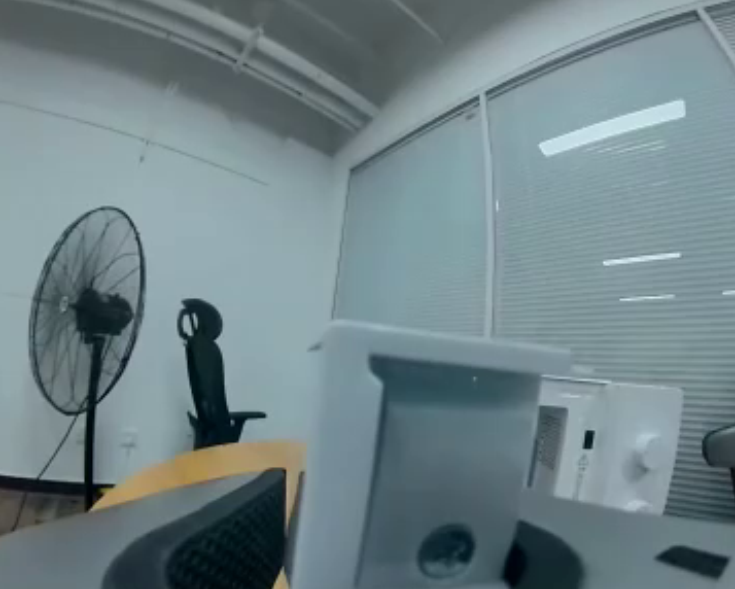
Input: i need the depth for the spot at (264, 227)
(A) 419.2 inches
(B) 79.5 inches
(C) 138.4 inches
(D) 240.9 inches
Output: B
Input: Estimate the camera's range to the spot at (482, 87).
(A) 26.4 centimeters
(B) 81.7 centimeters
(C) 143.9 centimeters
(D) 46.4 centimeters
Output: C
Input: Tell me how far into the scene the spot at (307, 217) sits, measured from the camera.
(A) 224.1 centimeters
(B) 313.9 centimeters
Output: A
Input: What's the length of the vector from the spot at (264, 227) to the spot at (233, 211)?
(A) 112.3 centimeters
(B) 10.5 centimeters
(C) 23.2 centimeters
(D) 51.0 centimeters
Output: C
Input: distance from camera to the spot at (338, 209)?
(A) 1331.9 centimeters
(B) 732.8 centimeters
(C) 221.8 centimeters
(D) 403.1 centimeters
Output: C
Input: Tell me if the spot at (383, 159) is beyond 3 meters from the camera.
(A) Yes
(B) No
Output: B
